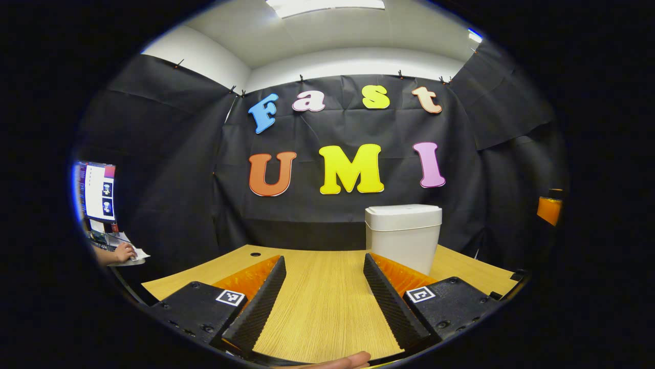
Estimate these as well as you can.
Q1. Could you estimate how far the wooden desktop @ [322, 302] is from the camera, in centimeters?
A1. 31.9 cm.

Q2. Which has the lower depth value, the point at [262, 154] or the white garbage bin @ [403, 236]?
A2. The white garbage bin @ [403, 236] is the nearer one.

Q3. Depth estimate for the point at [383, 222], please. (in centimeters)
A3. Looks like 32.7 cm.

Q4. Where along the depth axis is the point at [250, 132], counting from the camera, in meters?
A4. Roughly 0.915 m.

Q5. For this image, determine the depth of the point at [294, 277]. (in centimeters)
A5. Roughly 45.7 cm from the viewpoint.

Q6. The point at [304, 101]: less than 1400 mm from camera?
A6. yes

